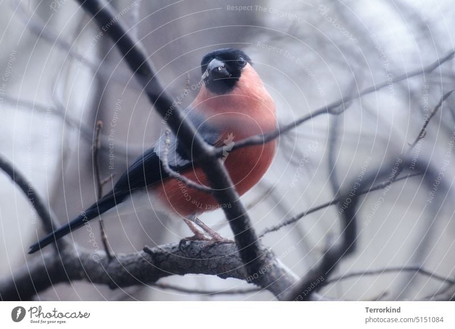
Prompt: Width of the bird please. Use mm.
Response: 52

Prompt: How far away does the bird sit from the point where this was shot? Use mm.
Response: 297

